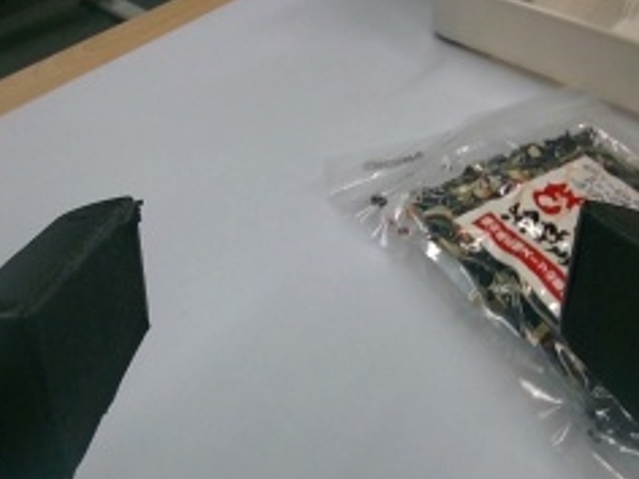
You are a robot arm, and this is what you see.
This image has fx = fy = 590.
whats closer to the camera the box @ (x=626, y=6) or the point at (x=375, y=472) point at (x=375, y=472)
what depth is the point at (x=323, y=269) at
Use mm. 305
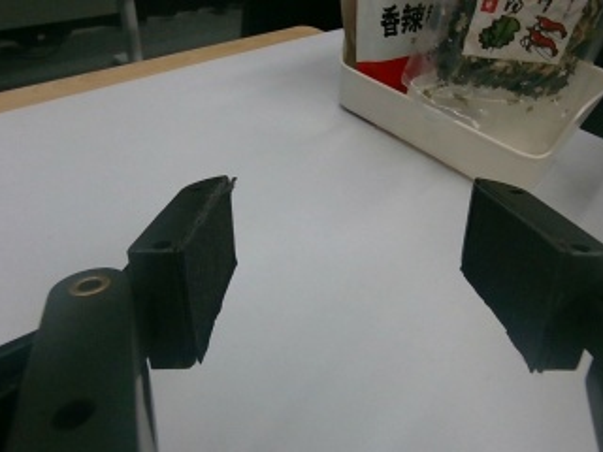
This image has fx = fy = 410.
whats closer to the camera the point at (x=440, y=217) or the point at (x=187, y=55) point at (x=440, y=217)
what depth is the tray @ (x=490, y=142) at
Use mm. 337
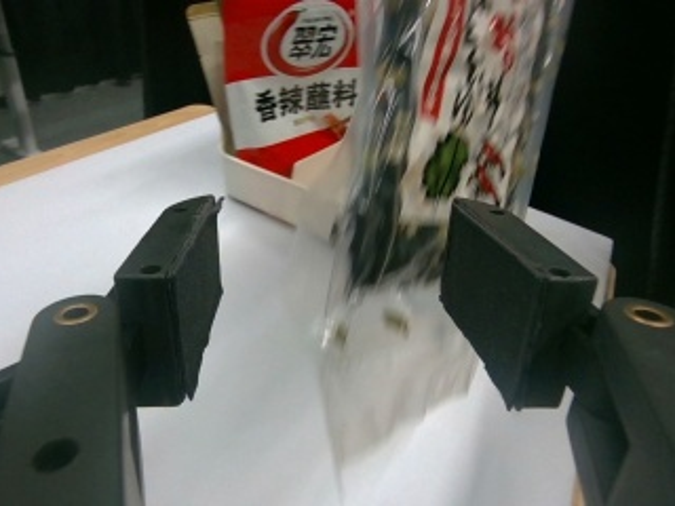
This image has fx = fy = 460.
whats closer to the camera the point at (x=465, y=439) or the glossy red printed box @ (x=290, y=72) point at (x=465, y=439)
what depth is the point at (x=245, y=281) at
Use mm. 354
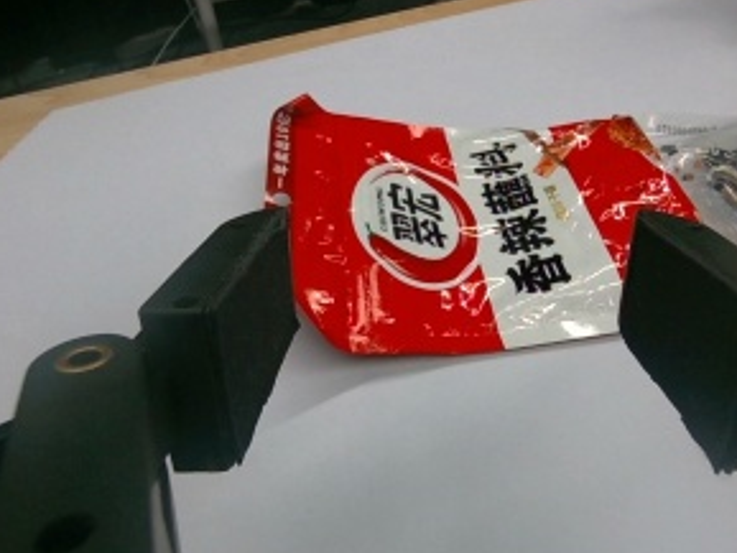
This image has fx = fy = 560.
whats closer to the camera the point at (x=342, y=414) or the point at (x=388, y=154) point at (x=342, y=414)
what depth is the red packet @ (x=457, y=235) at
Use mm. 273
